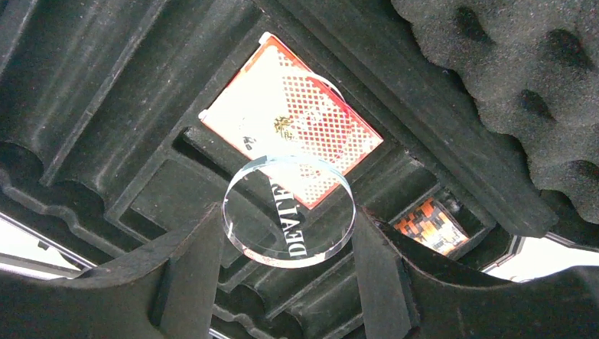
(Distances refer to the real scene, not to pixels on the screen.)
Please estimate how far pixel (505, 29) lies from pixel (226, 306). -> 249 mm.
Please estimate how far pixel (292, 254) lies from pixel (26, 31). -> 177 mm.
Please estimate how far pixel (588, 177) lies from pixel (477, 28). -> 98 mm.
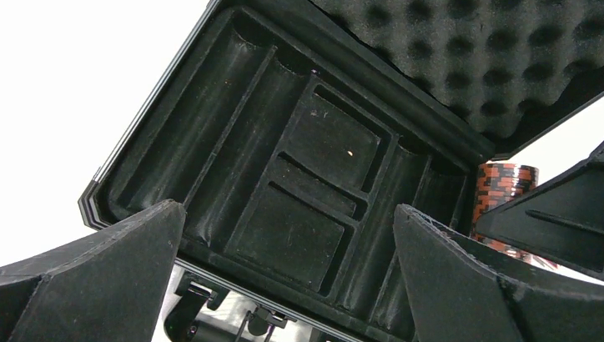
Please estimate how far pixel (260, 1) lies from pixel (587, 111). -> 538 mm.
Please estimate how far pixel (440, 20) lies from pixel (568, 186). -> 172 mm.
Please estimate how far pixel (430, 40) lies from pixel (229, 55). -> 177 mm.
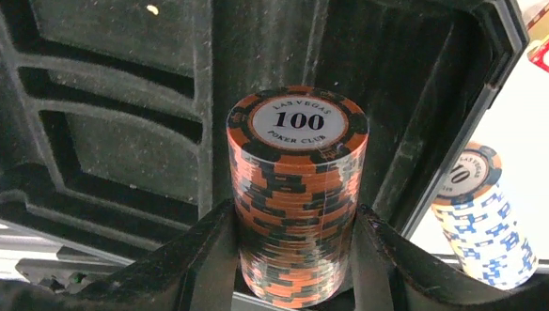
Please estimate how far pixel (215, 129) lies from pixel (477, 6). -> 134 mm.
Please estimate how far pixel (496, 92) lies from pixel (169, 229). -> 213 mm.
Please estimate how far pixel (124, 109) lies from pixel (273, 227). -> 148 mm.
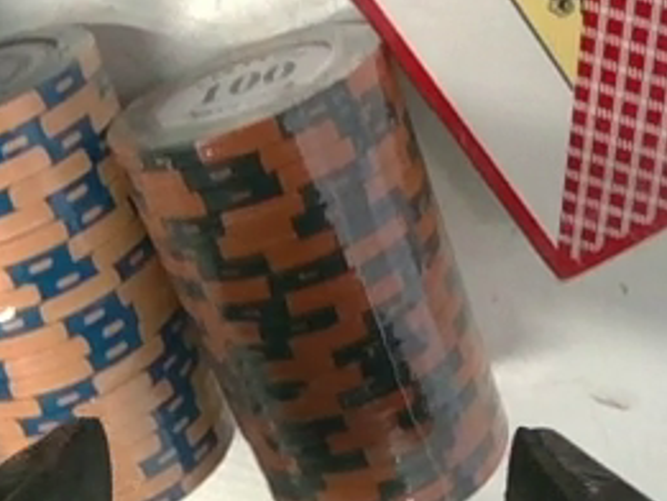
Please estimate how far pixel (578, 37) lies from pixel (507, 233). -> 45 mm.
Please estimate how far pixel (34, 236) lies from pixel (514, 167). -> 66 mm.
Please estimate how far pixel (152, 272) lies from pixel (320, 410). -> 33 mm.
